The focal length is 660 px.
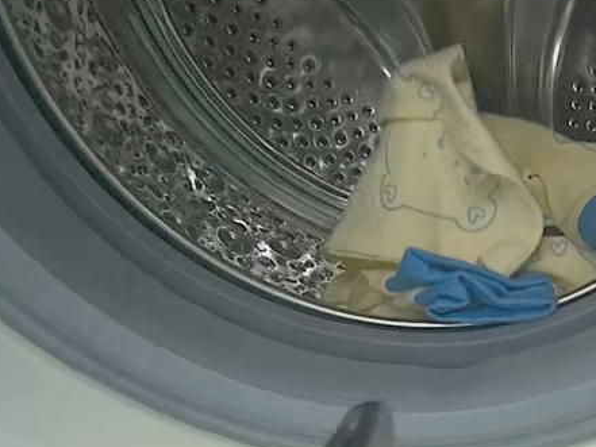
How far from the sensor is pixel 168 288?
0.280 m

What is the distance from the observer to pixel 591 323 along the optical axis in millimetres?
238

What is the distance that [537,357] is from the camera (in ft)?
0.771

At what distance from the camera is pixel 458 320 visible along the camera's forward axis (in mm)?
278

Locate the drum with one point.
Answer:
[253,33]

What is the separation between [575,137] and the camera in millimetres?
435

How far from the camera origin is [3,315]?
0.249 metres

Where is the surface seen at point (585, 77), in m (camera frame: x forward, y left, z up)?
(0.437, -0.192, 0.104)

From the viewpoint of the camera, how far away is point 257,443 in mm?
248

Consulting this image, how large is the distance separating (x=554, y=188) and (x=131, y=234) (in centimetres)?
22.3

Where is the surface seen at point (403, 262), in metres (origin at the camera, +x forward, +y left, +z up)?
(0.307, -0.047, -0.017)

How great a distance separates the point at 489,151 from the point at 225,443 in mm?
180

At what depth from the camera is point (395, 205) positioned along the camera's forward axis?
33.1cm
